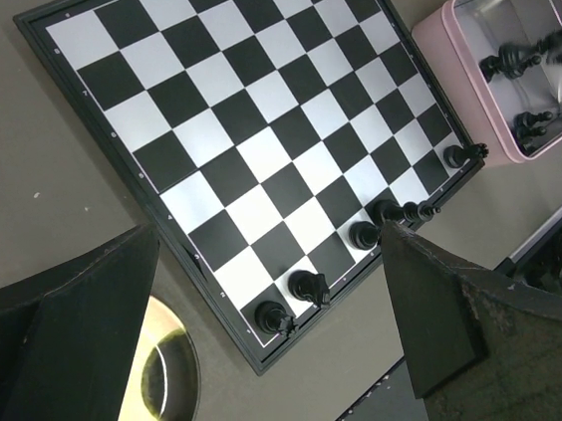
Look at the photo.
<question>To approach the pink tin located at [520, 7], should a gripper at the image's centre head right or left in the picture?
(A) right (B) left</question>
<answer>(A)</answer>
<question>Suppose you stand behind the camera facing the same way. Which shoulder, left or right, is the pink tin located at [520, 7] closer to?
(A) left (B) right</question>
<answer>(B)</answer>
